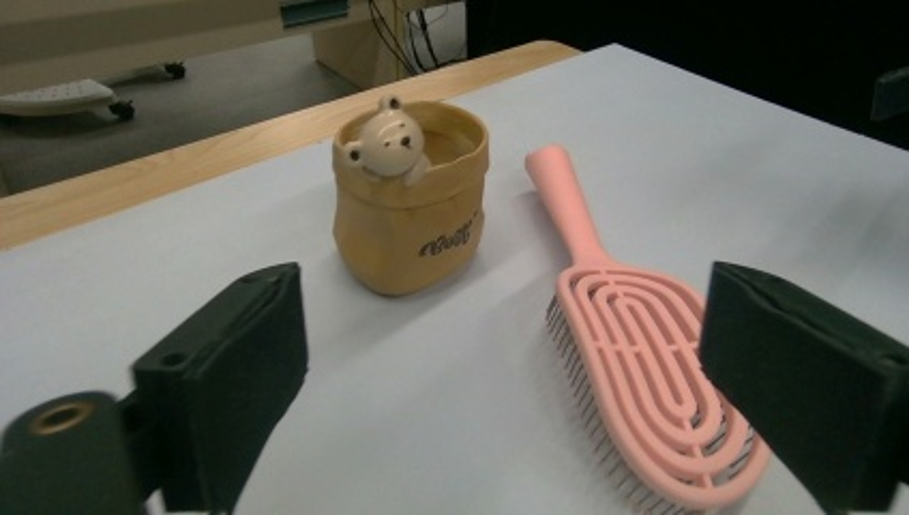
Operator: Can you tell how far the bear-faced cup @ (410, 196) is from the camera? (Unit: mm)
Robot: 211 mm
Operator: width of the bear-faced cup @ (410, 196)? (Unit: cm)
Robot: 7.4 cm
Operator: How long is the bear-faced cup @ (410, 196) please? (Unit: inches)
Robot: 4.1 in
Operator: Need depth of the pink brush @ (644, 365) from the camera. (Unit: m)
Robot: 0.192 m
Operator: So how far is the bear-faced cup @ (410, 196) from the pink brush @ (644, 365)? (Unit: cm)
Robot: 12.4 cm
